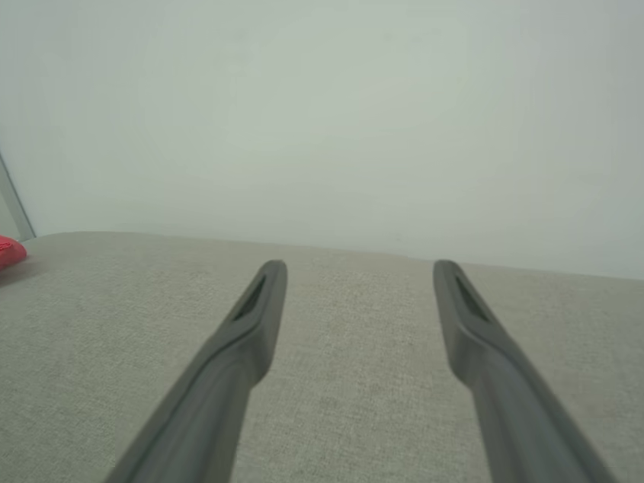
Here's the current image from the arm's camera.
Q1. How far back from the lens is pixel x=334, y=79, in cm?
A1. That's 59 centimetres.

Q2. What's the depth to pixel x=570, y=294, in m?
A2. It's roughly 0.35 metres from the lens.

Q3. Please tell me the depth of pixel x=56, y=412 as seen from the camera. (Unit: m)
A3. The camera is 0.28 metres from pixel x=56, y=412.

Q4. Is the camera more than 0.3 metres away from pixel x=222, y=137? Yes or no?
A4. Yes

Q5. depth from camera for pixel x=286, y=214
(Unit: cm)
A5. It's roughly 73 centimetres from the lens.

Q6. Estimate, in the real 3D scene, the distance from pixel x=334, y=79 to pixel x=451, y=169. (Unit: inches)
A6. I get 9 inches.

